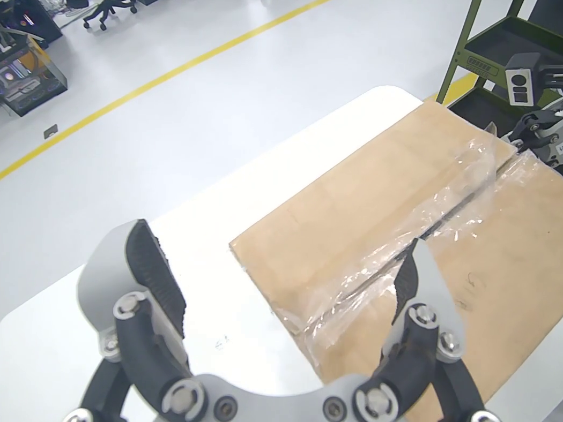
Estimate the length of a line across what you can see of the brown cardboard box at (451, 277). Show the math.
True span ≈ 24.4 cm
Edges: (359, 149), (517, 368)
Span in the image = √((517 − 359)² + (368 − 149)²) = 270 px
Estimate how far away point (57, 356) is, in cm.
41.0
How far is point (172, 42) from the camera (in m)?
2.140
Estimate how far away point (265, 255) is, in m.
0.261
